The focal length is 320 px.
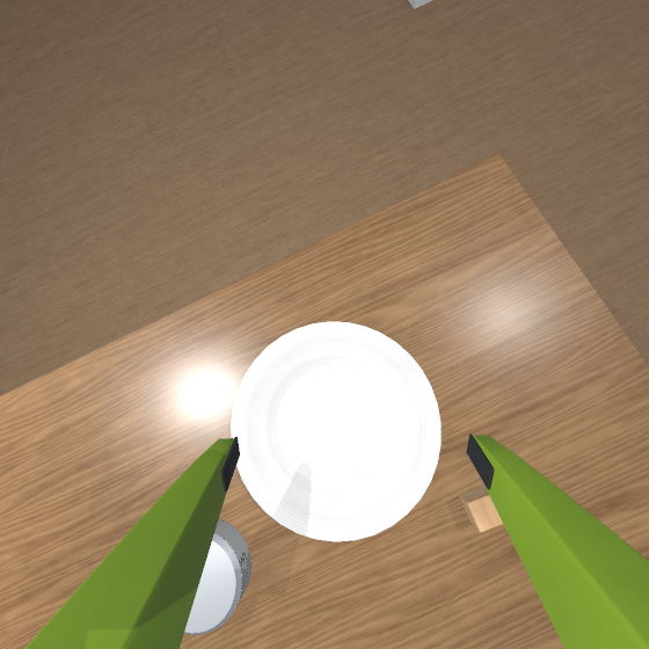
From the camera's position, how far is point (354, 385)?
1.110 ft

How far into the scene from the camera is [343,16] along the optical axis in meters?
1.540

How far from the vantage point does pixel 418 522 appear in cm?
31.2

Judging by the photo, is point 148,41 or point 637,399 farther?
point 148,41

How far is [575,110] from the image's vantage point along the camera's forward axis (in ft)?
4.366

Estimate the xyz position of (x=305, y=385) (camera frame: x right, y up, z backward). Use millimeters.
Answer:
(-21, -65, -343)

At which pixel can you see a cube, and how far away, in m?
(481, 509), 0.286 m

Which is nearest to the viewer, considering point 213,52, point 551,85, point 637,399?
point 637,399

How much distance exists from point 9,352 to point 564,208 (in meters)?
2.382

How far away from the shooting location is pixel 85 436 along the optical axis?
0.361m

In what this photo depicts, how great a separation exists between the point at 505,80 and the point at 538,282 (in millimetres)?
1561

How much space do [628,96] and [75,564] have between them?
2.166 meters

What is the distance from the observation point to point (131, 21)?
5.482 feet

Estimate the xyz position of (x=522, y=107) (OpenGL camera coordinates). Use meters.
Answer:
(0.840, 0.924, -1.358)

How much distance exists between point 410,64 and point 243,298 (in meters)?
1.652

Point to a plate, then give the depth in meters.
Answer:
[336, 431], 0.331 meters

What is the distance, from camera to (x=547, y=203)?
126.9 cm

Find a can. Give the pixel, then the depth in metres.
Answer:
[220, 581], 0.288 metres

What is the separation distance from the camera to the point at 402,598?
30.1cm
